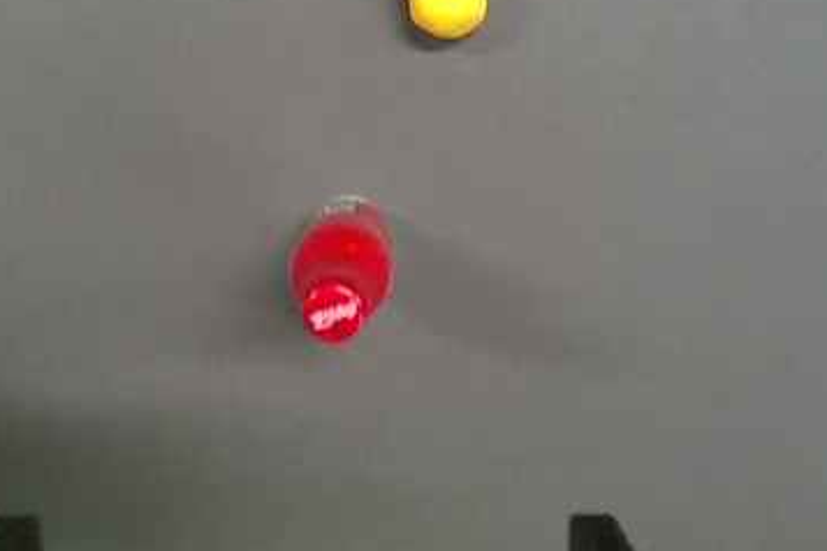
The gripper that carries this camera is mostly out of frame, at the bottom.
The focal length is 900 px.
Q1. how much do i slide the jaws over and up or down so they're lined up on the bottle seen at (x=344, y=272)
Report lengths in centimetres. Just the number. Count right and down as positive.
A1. [+0.5, -0.2]

